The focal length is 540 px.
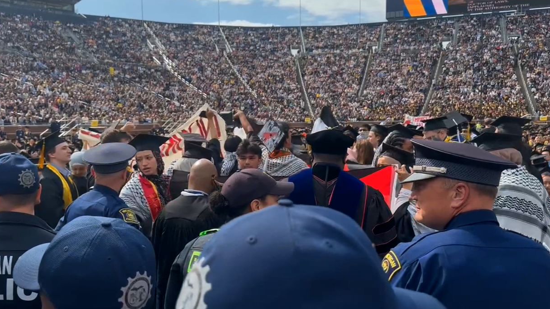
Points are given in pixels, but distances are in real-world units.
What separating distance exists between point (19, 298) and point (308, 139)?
6.83ft

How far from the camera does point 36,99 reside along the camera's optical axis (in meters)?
27.6

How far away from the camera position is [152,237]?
12.2 ft

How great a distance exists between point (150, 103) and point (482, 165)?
32353 mm

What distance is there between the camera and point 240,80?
41473mm

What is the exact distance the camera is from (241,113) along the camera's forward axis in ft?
26.1

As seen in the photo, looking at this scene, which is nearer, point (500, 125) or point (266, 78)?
point (500, 125)

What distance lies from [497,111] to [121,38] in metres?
29.4

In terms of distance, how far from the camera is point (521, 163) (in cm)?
360

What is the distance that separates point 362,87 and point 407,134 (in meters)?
33.7

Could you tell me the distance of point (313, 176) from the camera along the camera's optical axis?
3.69m

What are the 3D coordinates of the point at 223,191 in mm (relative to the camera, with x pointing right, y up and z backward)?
(-282, -200, -2955)

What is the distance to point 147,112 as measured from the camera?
104 ft

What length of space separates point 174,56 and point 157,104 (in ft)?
37.3

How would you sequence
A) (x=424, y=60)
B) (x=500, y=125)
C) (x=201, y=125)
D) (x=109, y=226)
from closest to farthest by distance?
(x=109, y=226) → (x=500, y=125) → (x=201, y=125) → (x=424, y=60)

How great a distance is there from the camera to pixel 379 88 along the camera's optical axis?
124ft

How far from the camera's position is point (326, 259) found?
0.96 meters

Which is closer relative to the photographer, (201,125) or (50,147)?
(50,147)

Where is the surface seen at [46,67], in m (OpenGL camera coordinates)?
(-14.36, 5.46, -33.85)

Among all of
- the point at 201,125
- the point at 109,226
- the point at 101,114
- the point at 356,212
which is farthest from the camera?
the point at 101,114

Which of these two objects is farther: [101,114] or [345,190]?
[101,114]

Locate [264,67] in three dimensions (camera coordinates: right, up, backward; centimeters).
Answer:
(-88, 706, -4364)

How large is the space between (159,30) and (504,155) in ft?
153
